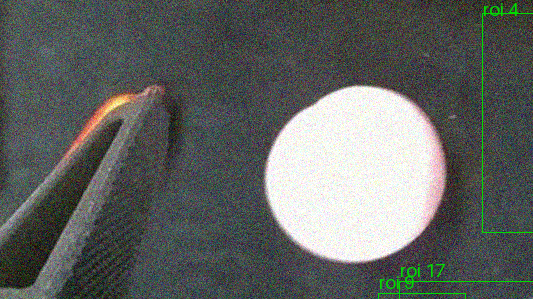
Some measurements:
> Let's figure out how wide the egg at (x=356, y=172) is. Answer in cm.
7.1 cm
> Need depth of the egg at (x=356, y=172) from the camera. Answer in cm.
21.4 cm
